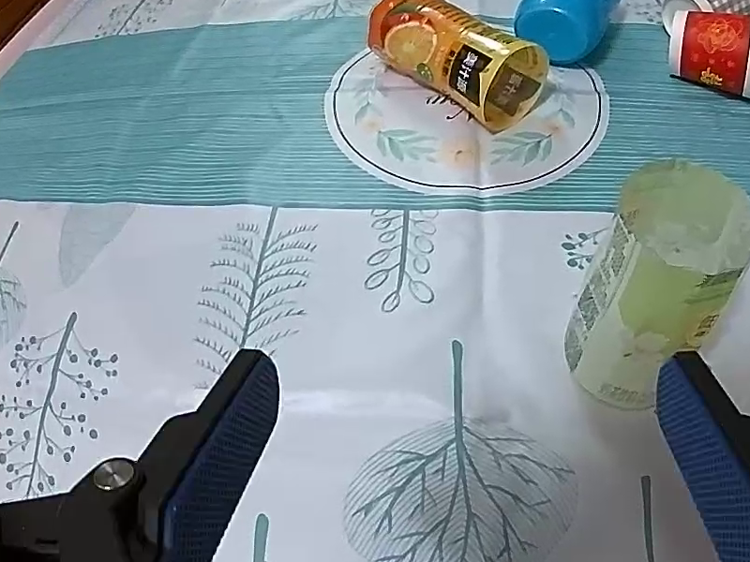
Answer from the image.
Across the image, toward the red paper cup at x=720, y=47, which way does the blue cup at x=570, y=19 need to go? Left or right?
right

Check this for me: is the orange cup at x=460, y=58 narrower than 26 millimetres? Answer yes or no.
no

Is the red paper cup at x=720, y=47 to the right of the orange cup at x=460, y=58 or to the left of it, in the image?
right

Against the pale green cup at x=662, y=281 as a reference, what is the depth of the orange cup at x=460, y=58 relative to the camera? Answer farther or closer.
farther

To reach the pale green cup at x=662, y=281, which vertical direction in the picture must the orange cup at x=460, y=58 travel?
down

